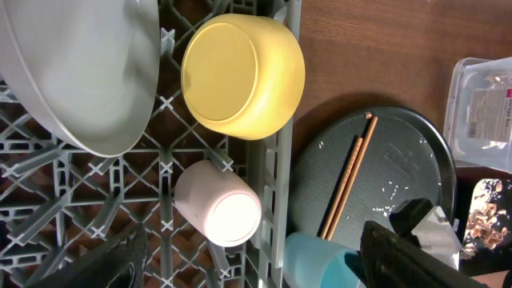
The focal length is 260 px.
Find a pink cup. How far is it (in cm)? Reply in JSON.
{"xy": [218, 215], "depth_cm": 22.3}
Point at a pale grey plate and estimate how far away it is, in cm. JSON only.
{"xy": [72, 72], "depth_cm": 16.0}
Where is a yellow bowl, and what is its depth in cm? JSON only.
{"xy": [239, 76], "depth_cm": 20.6}
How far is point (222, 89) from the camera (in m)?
0.217
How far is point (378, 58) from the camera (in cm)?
39.1
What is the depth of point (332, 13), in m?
0.355
